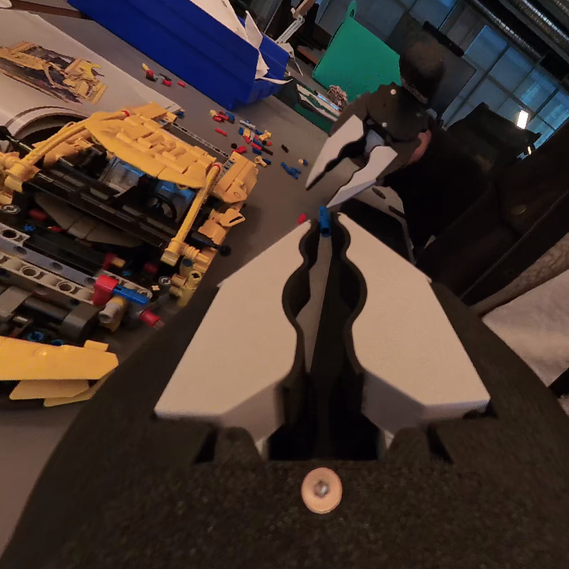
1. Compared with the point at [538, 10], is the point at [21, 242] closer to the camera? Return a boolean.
true
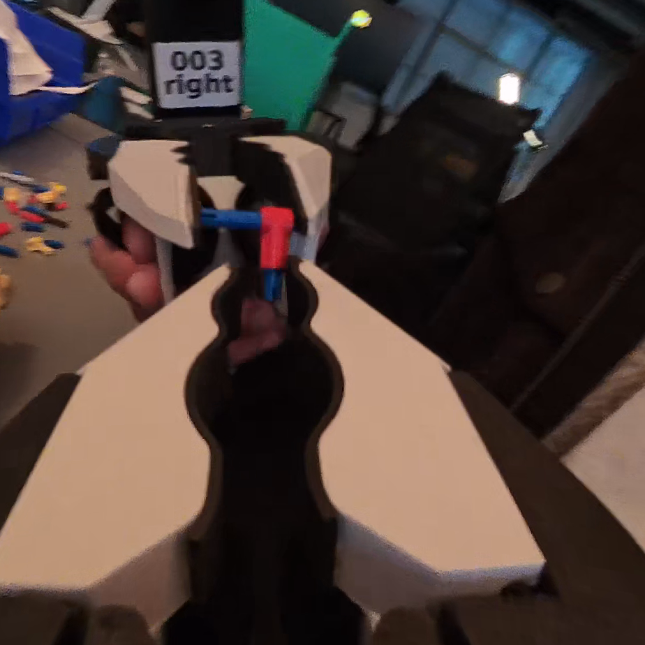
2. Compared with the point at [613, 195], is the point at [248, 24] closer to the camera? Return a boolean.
false
